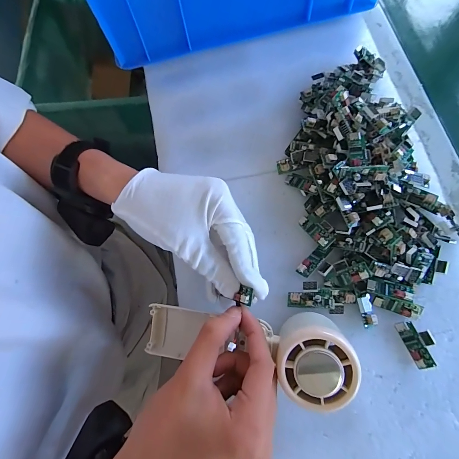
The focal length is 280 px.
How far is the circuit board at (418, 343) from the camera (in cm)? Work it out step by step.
Opposite edges: (402, 321), (428, 368)
Physical size ≈ 4.6 cm
Size in the image = √((428 - 402)² + (368 - 321)²) = 54 px
Depth = focal length × physical size / size in the image = 280 × 4.6 / 54 = 23.9 cm
